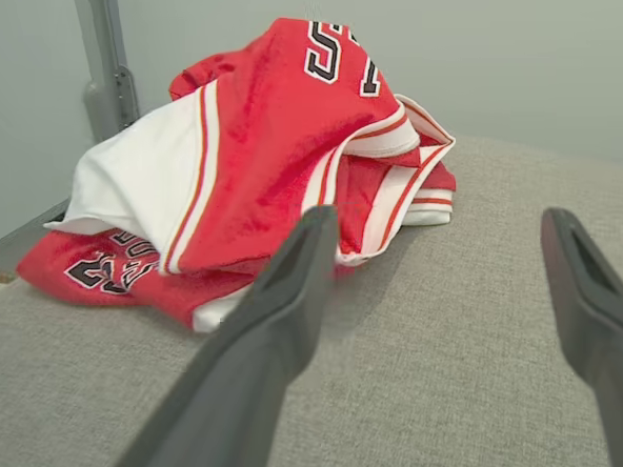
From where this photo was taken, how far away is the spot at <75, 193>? 31.9 centimetres.
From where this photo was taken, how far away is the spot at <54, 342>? 28.6 centimetres.
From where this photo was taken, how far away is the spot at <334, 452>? 22.2 centimetres.
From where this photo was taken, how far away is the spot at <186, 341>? 27.6 centimetres.
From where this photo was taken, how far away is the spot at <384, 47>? 77.6 centimetres.
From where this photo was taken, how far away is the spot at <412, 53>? 76.3 centimetres.
